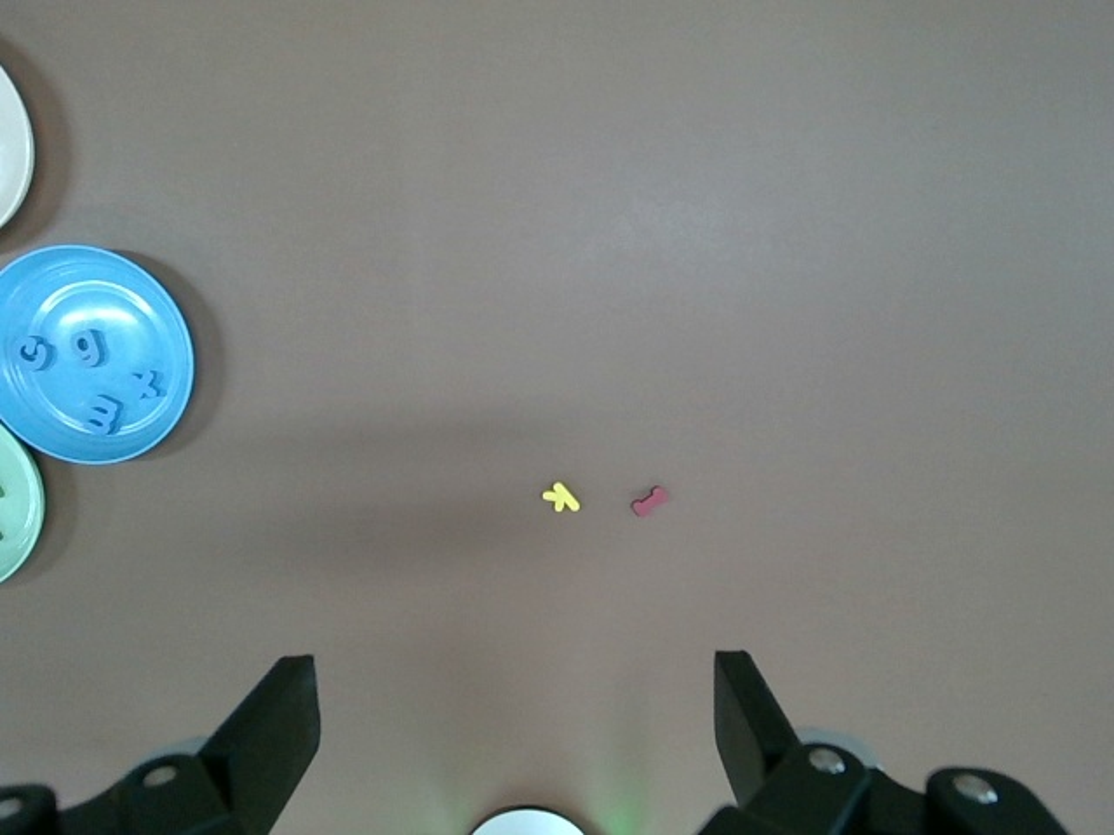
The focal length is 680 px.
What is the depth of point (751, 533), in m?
0.657
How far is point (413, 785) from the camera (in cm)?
70.6
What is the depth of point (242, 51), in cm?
58.3
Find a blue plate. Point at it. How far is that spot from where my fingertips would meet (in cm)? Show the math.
Where the fingertips would meet: at (516, 665), depth ≈ 16.4 cm
Blue plate: at (94, 338), depth ≈ 61.8 cm
Forward = object depth - fingertip depth = 61.8 - 16.4 = 45.4 cm
Right of the fingertips ≈ -42.1 cm
Down from the fingertips ≈ -13.6 cm
Distance = sqrt(forward^2 + right^2 + down^2) = sqrt(45.4^2 + (-42.1)^2 + (-13.6)^2) = 63.4 cm
